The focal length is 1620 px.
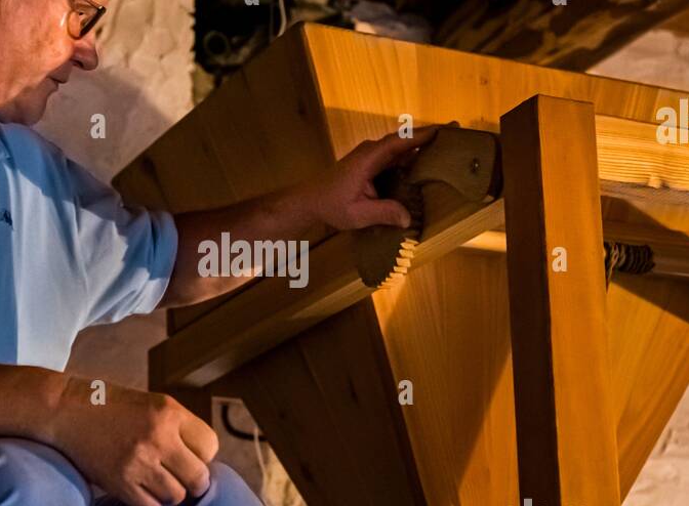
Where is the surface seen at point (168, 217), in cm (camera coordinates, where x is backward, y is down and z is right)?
(-202, -4, -22)

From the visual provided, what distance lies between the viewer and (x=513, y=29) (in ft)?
9.99

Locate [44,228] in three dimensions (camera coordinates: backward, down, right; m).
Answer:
(-1.88, -0.03, -0.35)

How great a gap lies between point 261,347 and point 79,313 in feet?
1.60

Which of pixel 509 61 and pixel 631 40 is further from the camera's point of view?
pixel 631 40

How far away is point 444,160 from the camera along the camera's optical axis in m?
1.82

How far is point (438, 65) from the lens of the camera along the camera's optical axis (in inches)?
86.5

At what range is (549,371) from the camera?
1665 mm

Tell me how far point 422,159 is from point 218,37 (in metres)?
1.24

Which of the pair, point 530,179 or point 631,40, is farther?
point 631,40

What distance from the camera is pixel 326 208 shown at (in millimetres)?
1901

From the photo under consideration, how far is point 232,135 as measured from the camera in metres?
2.33

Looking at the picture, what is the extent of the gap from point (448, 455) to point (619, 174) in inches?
20.7

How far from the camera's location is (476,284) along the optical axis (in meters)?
2.26

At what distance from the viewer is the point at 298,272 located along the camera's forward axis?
2102 mm

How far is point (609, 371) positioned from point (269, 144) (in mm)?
726

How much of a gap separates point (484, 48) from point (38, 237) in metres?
1.45

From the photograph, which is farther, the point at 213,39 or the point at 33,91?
the point at 213,39

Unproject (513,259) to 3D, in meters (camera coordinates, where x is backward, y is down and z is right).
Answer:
(-1.74, 0.01, 0.18)

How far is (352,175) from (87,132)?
105cm

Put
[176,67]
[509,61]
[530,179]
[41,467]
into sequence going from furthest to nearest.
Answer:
[176,67], [509,61], [530,179], [41,467]

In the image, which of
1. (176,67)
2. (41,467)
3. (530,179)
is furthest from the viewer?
(176,67)

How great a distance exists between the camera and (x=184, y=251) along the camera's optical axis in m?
2.02
